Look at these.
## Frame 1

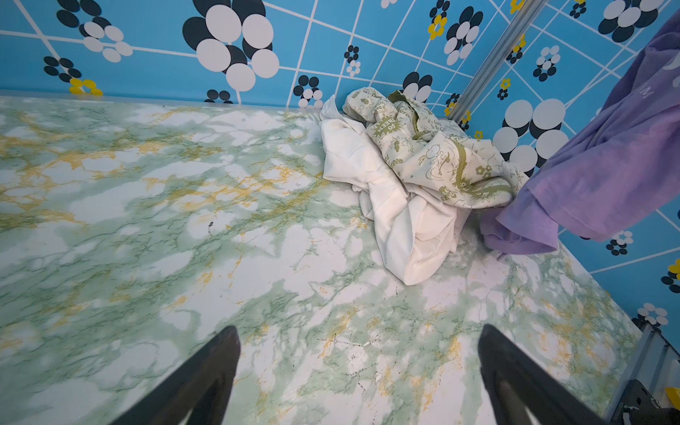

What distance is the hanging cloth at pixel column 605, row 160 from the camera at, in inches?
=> 11 inches.
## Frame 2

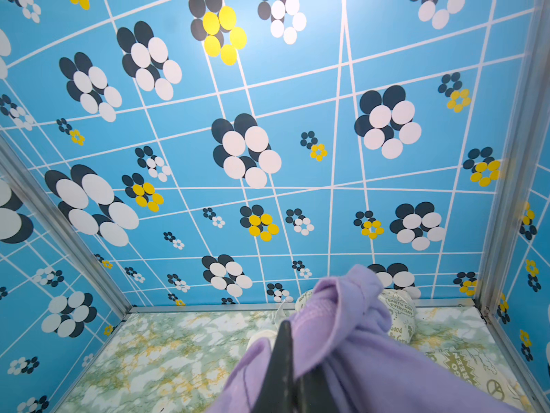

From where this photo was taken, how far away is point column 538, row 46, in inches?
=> 13 inches.
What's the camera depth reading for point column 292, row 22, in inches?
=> 16 inches.
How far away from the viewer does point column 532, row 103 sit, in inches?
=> 14 inches.
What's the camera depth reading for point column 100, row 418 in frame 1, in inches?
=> 9 inches.
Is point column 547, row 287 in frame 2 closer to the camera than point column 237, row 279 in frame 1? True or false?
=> False.
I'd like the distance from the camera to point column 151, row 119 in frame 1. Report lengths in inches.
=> 17 inches.
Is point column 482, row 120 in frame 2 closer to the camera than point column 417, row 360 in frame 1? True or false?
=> False.
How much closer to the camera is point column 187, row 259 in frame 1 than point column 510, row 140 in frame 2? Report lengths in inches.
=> 3 inches.
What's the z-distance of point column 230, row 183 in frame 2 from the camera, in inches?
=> 23 inches.
